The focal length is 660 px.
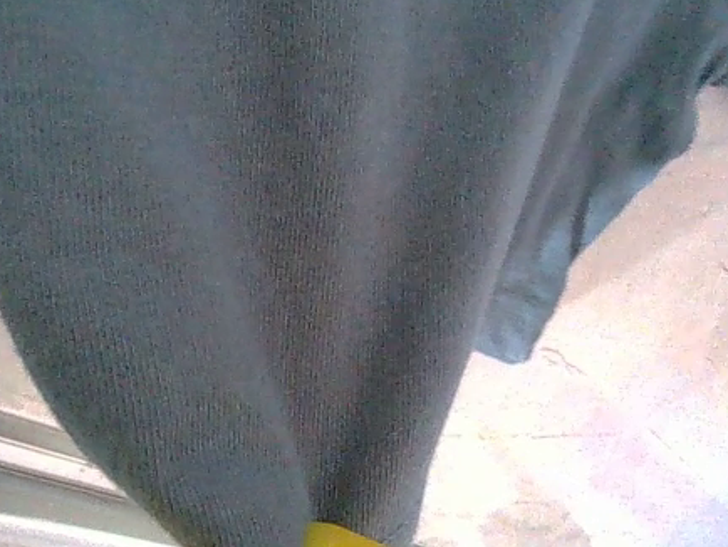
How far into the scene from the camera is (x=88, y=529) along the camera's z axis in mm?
179

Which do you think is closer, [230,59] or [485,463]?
[230,59]

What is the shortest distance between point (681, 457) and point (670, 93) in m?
0.21

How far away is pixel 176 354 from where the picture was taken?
8.8 cm

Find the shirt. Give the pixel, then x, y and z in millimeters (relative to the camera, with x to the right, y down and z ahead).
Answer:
(264,242), at (-20, -6, 133)

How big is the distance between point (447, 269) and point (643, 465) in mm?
215

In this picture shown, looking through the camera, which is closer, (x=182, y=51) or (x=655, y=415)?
(x=182, y=51)

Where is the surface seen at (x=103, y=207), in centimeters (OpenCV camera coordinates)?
(-3.8, -1.0, 9.3)

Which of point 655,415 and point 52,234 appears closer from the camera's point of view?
point 52,234

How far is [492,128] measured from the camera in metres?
0.16

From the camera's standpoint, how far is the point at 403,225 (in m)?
0.15

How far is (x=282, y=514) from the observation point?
8.4 centimetres

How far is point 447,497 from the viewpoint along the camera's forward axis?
25.5cm

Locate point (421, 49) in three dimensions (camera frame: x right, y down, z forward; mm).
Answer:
(12, -48, 146)

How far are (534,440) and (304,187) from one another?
169 millimetres

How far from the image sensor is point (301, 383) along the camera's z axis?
12.9 centimetres

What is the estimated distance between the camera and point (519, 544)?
0.30 m

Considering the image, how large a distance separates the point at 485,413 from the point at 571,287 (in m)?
0.05
